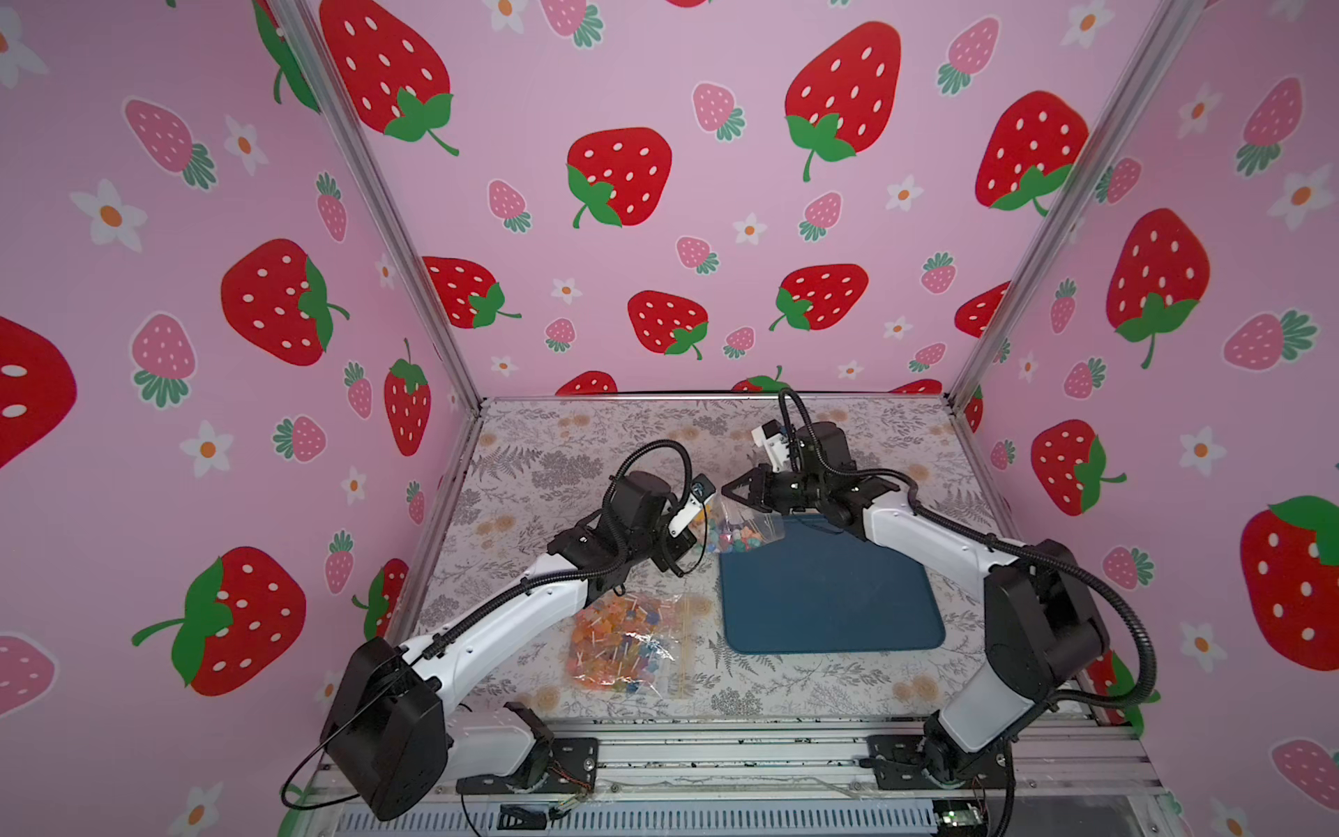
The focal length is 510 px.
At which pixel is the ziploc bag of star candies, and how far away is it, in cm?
(722, 528), 93.4 cm
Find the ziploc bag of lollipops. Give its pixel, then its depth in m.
(625, 642), 0.860 m
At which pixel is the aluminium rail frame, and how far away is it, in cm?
(738, 778), 74.5 cm
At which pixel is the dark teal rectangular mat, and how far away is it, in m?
(822, 586), 0.937 m
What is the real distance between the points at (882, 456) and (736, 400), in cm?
36.0
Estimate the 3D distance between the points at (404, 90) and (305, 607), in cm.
78.3
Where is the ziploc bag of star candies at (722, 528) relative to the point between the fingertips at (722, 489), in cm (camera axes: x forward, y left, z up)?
7.9, -0.5, -7.7
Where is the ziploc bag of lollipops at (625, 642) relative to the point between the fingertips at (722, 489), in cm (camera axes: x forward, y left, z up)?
0.5, 16.3, -25.7
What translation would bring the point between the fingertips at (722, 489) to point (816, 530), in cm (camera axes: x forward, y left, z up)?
-8.7, -13.7, -5.4
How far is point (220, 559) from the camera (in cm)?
60.0
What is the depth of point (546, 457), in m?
1.135
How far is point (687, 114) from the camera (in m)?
0.810
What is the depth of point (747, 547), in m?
0.902
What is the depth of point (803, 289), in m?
1.065
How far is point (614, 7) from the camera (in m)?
0.713
